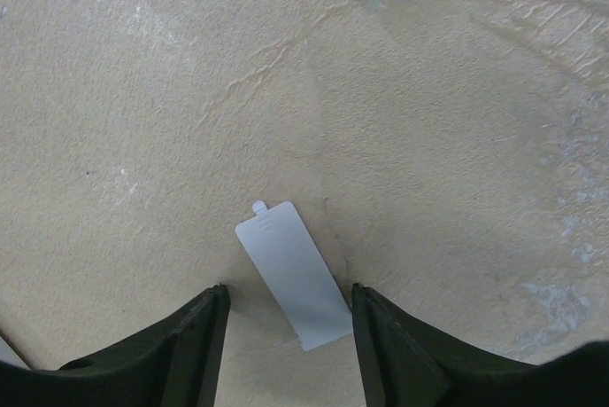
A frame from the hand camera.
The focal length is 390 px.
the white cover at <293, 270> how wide ~25 mm
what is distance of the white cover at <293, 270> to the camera ~150 mm
